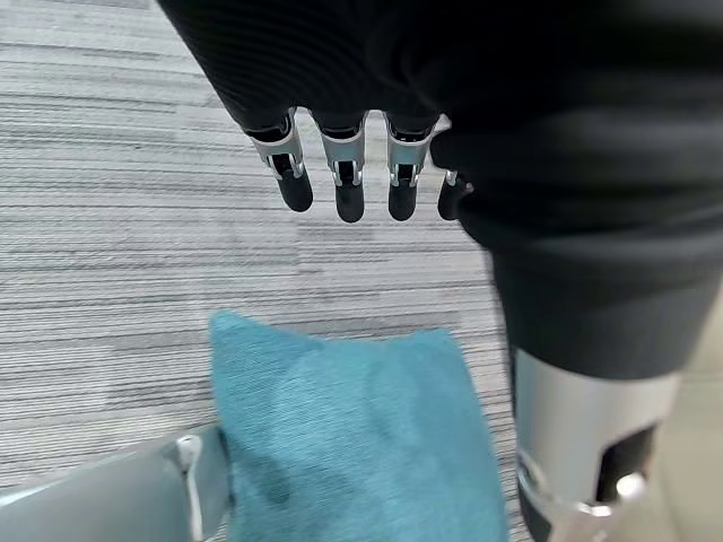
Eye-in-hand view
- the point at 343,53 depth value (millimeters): 70
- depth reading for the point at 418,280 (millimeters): 562
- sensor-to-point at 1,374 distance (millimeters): 398
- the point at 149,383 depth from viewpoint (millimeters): 440
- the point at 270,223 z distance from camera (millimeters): 533
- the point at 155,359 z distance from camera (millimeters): 449
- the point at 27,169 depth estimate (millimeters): 464
